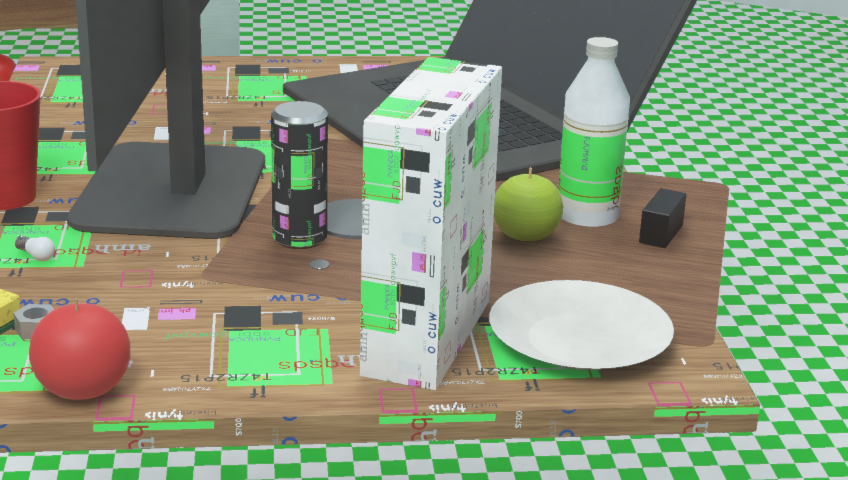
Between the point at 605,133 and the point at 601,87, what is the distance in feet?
0.150

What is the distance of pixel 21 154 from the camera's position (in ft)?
4.806

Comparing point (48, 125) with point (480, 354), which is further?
point (48, 125)

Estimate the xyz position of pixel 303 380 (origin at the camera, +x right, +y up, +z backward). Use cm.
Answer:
(-9.8, -11.4, -120.6)

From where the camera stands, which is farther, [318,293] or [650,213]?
[650,213]

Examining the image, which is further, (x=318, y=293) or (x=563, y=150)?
(x=563, y=150)

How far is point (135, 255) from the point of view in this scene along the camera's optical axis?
140.2 centimetres

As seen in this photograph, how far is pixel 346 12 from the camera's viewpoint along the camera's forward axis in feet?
14.358

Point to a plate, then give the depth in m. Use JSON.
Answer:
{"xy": [581, 324], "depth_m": 1.298}

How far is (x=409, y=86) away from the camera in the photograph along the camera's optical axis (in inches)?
46.81

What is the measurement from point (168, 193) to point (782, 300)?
1592 mm

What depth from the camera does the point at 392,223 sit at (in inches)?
45.12

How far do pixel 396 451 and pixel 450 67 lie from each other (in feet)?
3.789

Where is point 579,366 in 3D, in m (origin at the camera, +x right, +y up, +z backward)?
(0.126, -0.102, -1.200)

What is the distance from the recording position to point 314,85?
5.946 ft

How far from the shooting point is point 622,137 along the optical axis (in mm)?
1466

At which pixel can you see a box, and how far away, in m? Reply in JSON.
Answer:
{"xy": [427, 219], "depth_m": 1.135}

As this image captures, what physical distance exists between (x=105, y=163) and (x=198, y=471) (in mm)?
776

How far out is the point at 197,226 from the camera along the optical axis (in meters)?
1.440
